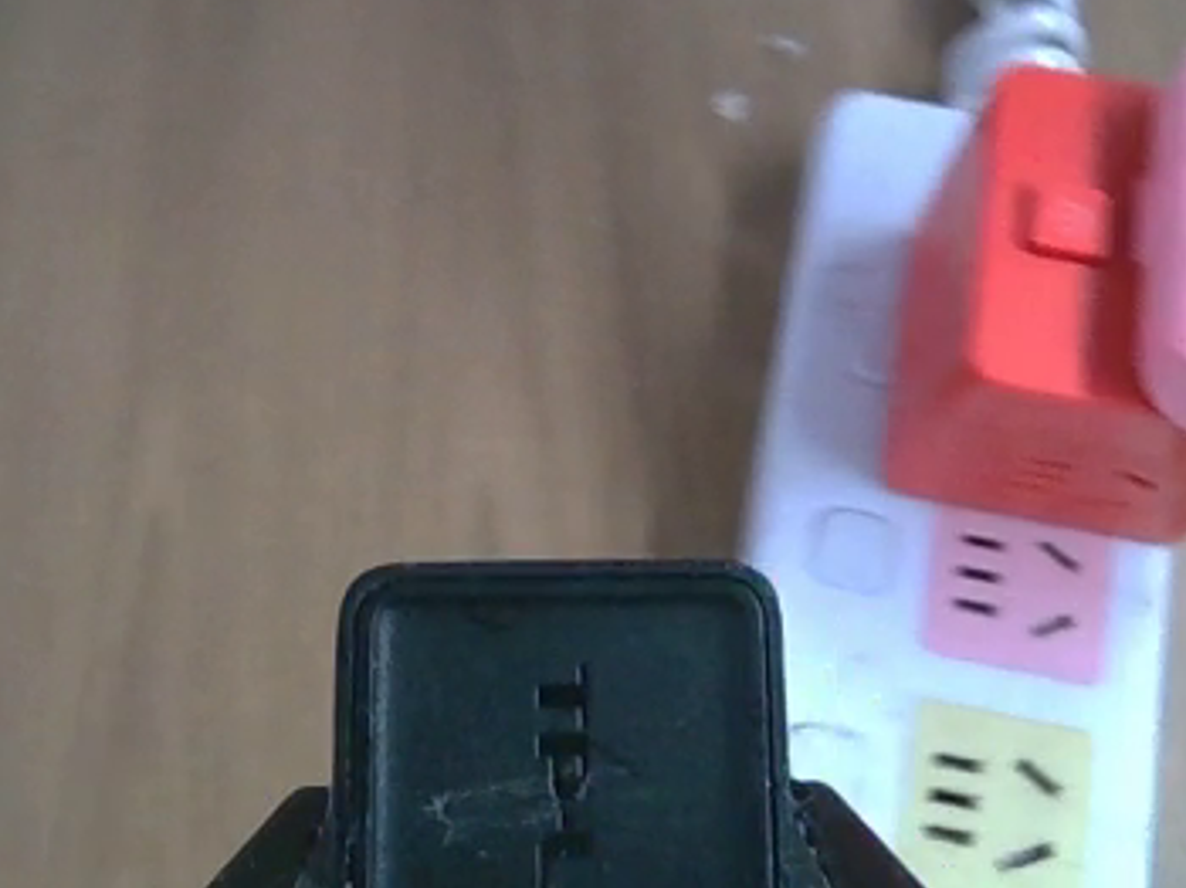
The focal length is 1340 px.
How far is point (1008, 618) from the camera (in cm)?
24.7
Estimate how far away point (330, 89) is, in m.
0.328
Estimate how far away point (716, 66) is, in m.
0.328
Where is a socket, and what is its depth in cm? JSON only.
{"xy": [994, 835], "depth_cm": 23.3}
